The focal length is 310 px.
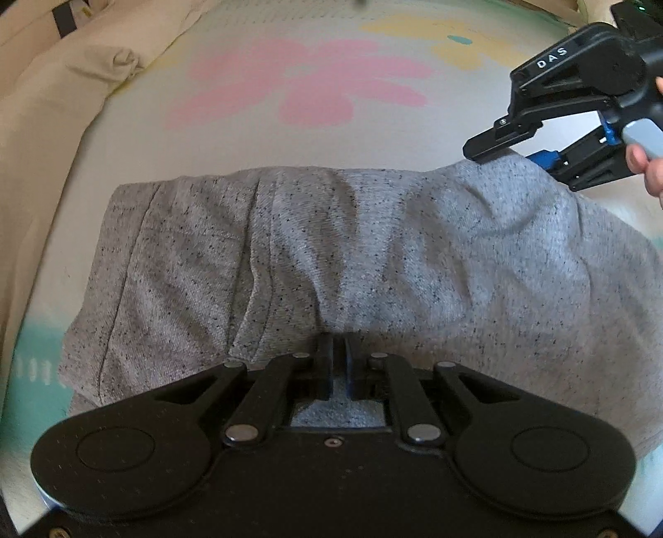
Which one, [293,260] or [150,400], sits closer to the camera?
[150,400]

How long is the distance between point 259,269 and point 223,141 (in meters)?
0.160

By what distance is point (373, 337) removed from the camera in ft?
0.492

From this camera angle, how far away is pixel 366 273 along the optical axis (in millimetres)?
161

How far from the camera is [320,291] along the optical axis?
0.516ft

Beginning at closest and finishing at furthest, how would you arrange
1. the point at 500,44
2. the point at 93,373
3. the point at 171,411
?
1. the point at 171,411
2. the point at 93,373
3. the point at 500,44

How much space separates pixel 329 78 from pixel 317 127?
0.097 metres

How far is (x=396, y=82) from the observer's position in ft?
0.985

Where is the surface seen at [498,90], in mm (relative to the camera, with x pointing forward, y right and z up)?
(311, 210, 234)

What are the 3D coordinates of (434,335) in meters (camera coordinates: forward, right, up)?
(0.150, 0.050, -0.032)

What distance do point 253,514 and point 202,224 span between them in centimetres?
16.8

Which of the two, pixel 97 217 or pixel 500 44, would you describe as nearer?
pixel 97 217

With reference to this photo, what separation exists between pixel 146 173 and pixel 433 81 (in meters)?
0.328

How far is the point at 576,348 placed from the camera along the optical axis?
0.143m

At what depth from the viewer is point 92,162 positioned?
0.819 feet

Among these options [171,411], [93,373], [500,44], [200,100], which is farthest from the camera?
[500,44]

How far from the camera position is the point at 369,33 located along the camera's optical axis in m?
0.372

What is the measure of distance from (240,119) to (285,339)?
8.89 inches

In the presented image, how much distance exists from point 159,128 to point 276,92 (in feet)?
0.433

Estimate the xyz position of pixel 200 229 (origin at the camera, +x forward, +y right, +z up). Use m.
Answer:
(0.174, -0.082, 0.025)

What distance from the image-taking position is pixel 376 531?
0.035 metres

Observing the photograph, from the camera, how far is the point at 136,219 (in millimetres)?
175

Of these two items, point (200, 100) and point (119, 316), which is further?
point (200, 100)
